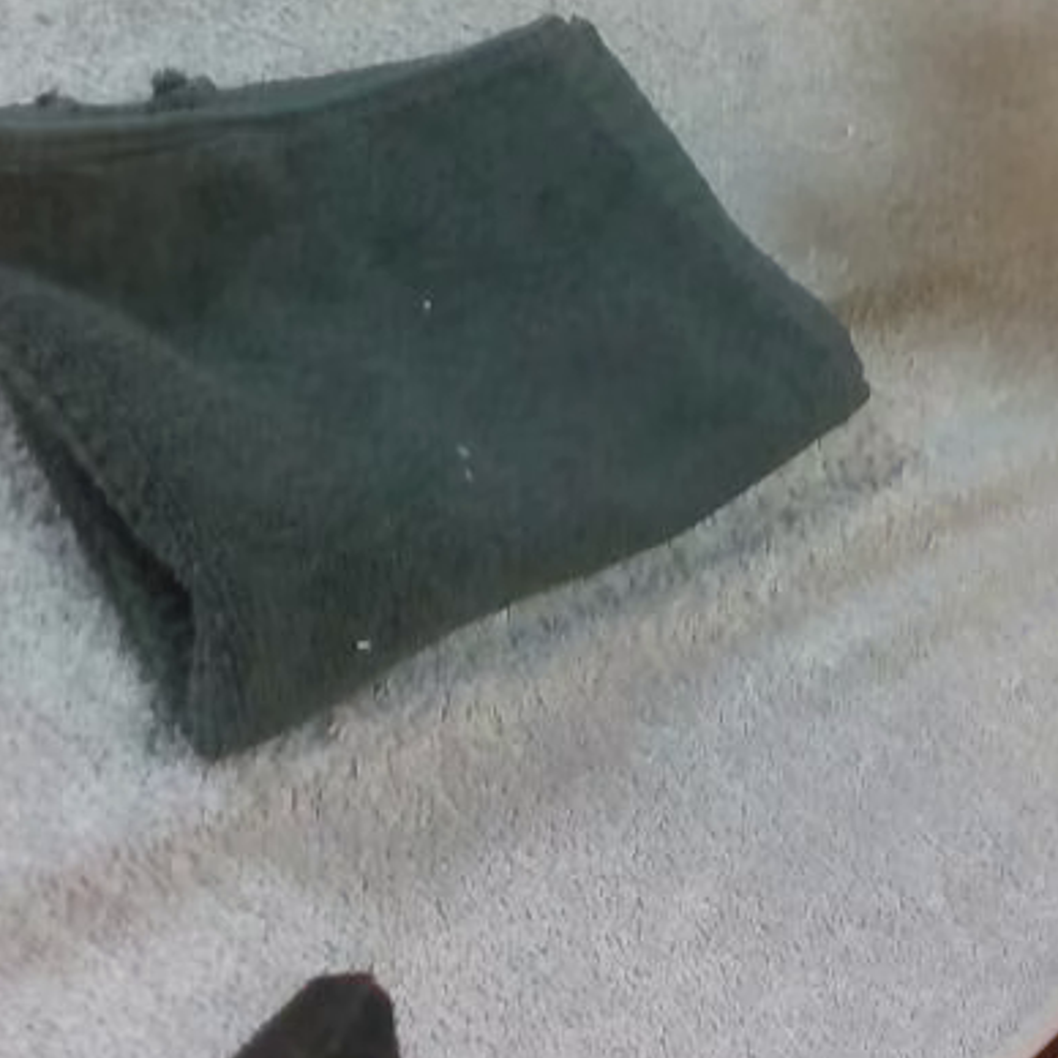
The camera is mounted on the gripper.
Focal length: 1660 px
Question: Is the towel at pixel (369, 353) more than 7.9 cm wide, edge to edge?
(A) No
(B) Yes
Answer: B

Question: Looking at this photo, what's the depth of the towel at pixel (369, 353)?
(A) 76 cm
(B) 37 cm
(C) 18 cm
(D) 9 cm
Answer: B

